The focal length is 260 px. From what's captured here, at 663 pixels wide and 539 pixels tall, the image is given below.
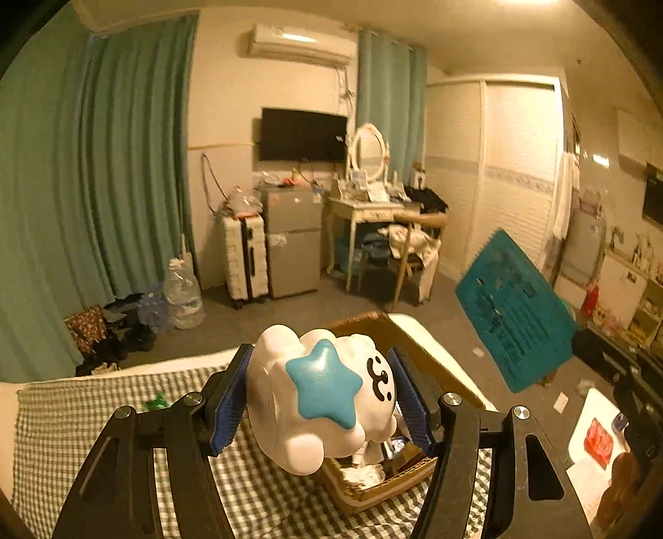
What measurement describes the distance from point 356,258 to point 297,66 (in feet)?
5.635

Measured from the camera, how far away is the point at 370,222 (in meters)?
1.912

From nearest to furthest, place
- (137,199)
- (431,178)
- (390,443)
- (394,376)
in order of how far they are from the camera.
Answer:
(394,376) → (390,443) → (137,199) → (431,178)

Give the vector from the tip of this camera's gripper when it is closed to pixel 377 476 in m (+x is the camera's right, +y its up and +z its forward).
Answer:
(0.081, -0.240, 0.154)

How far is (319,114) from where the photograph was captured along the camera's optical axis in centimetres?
172.0

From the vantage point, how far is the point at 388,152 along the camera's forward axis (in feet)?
6.938

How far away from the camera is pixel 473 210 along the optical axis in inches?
77.93

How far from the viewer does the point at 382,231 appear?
70.35 inches

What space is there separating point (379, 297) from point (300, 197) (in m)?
0.973

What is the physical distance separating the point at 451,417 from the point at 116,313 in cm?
217.3

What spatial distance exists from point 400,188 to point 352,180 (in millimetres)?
522

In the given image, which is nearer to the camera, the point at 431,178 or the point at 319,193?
the point at 319,193

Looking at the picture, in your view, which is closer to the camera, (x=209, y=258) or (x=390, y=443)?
(x=390, y=443)

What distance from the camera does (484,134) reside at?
1.620 m

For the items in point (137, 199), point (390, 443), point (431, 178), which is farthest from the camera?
point (431, 178)

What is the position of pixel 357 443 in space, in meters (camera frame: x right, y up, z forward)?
(0.013, -0.058, 0.080)

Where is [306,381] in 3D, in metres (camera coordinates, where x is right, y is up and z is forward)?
(-0.004, -0.030, 0.074)

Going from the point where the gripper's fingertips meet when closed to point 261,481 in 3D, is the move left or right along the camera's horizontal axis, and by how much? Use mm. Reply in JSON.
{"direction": "left", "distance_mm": 96}

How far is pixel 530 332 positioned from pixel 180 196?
81.84 inches

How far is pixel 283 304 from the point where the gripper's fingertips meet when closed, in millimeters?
1752

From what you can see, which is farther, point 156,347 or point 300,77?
point 300,77

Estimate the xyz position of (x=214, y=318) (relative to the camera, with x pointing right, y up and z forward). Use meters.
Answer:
(-0.740, -0.238, 1.659)

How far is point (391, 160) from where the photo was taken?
85.18 inches

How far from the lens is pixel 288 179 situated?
1.811m

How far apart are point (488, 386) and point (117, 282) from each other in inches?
109.60

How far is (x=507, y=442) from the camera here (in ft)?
0.176

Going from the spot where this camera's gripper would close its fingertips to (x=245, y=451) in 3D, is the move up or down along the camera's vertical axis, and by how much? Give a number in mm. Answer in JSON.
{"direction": "down", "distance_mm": 253}
